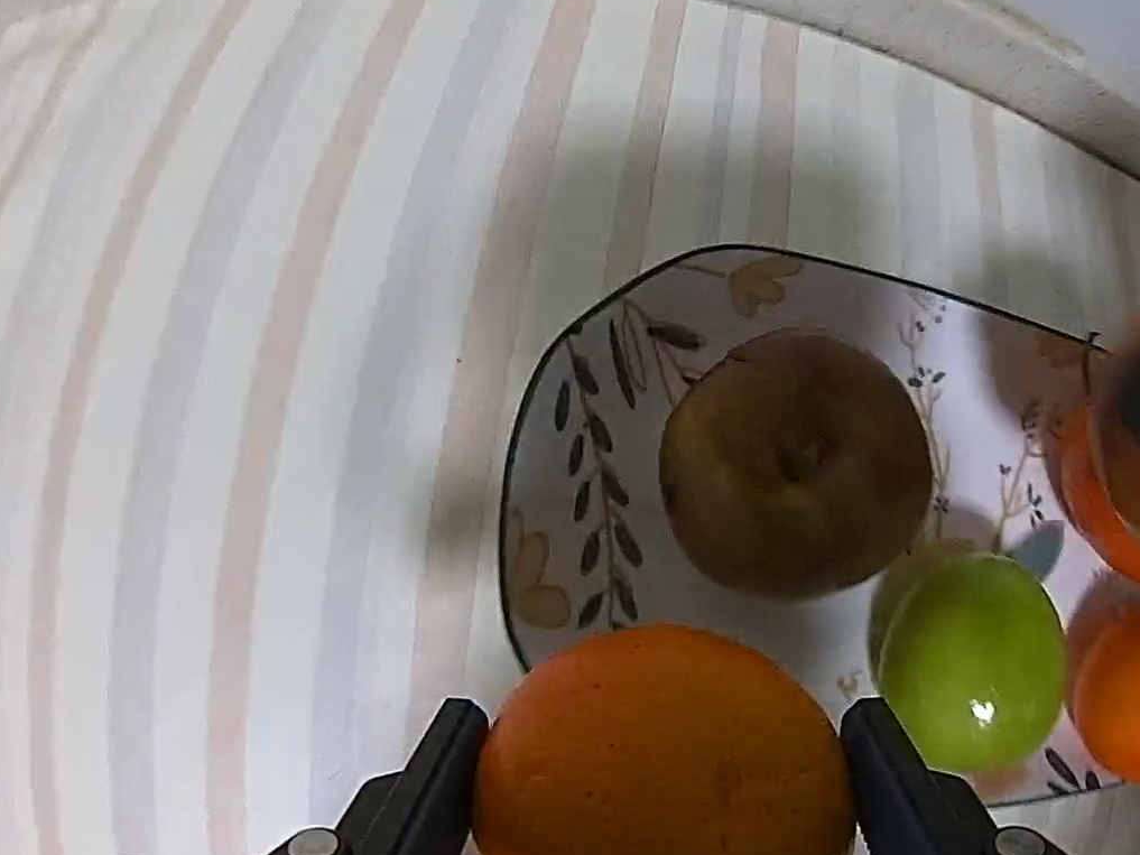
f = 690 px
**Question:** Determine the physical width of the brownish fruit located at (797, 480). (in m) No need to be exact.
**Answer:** Approximately 0.06 m.

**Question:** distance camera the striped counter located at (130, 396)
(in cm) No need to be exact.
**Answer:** Approximately 17 cm.

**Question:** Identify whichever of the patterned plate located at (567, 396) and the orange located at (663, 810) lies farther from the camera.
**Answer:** The patterned plate.

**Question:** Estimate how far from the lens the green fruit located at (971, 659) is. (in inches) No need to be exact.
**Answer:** Approximately 6 in.

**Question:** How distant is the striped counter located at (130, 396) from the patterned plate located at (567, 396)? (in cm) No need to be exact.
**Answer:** Approximately 14 cm.

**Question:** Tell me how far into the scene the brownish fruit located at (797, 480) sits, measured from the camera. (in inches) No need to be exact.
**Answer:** Approximately 6 in.

